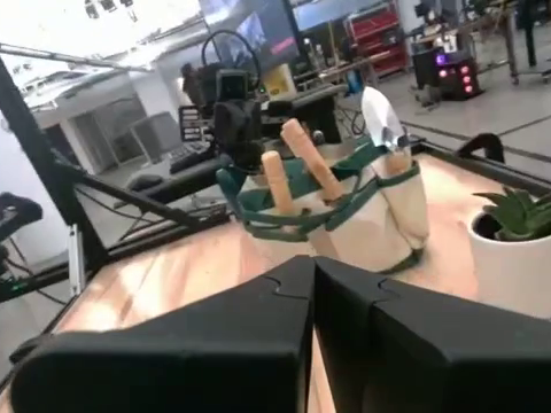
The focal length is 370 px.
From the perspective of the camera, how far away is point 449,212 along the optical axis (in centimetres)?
50.7

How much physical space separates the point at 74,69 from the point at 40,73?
374 mm

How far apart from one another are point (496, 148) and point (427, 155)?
135mm

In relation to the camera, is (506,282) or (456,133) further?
(456,133)

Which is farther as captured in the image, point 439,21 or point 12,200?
point 439,21

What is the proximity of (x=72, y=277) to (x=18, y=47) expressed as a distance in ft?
15.477

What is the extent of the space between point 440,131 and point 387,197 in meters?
3.848

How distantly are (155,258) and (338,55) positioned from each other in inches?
201.02

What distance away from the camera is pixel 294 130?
404 millimetres

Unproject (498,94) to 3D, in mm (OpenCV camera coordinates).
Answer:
(2594, -1301, 4270)

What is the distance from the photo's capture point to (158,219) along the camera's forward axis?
0.865 m

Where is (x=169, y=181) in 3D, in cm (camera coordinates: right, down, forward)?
(-31.3, -7.3, 109.4)

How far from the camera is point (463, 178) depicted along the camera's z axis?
1.944 feet

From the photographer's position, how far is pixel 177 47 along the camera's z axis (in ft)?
14.856

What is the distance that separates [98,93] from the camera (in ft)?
14.789

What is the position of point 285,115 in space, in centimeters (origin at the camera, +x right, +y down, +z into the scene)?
(1.6, -14.9, 60.6)

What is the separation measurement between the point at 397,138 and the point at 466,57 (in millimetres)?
4930

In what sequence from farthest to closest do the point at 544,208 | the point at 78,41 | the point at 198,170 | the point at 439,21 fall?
the point at 439,21 → the point at 78,41 → the point at 198,170 → the point at 544,208

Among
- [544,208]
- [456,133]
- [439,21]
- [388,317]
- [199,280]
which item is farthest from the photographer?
[439,21]

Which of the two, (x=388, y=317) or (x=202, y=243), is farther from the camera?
(x=202, y=243)

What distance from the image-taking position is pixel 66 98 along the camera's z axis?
443.9 cm

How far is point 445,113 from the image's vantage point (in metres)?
4.363

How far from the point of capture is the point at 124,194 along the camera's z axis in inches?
30.00
